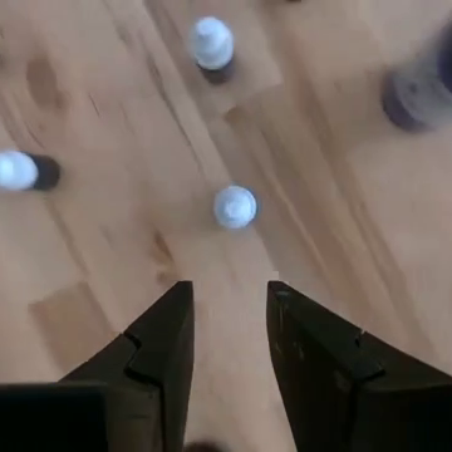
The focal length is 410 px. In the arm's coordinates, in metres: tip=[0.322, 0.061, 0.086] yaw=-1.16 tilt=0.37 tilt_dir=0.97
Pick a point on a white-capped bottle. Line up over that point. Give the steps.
White-capped bottle: at (234, 206)
Spot straight below the gripper: (251, 255)
Gap right in the picture ≈ -0.005 m
Gap up in the picture ≈ 0.024 m
Picture right, in the arm's axes = (cos(yaw), sin(yaw)) = (cos(-1.16), sin(-1.16)) = (0.399, -0.917)
Picture up, in the arm's axes = (-sin(yaw), cos(yaw)) = (0.917, 0.399)
Move = gap right * picture right + gap up * picture up = -0.005 * (0.399, -0.917) + 0.024 * (0.917, 0.399) = (0.020, 0.014) m
Goal = tip + move = (0.322, 0.061) + (0.020, 0.014) = (0.342, 0.075) m
Distance to move = sqrt(0.020^2 + 0.014^2) = 0.024 m
Lined up already (within 0.02 m)? 0.024 >= 0.02, so no
